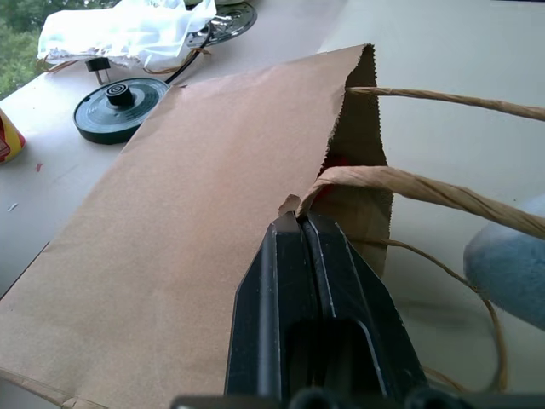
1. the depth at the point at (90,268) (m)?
0.145 meters
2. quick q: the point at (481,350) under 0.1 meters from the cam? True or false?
false
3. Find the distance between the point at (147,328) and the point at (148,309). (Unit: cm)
0.7 centimeters
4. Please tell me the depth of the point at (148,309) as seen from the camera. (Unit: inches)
4.8 inches
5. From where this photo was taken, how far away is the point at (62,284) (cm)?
14.4 centimeters
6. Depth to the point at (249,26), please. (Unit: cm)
53.9 centimeters
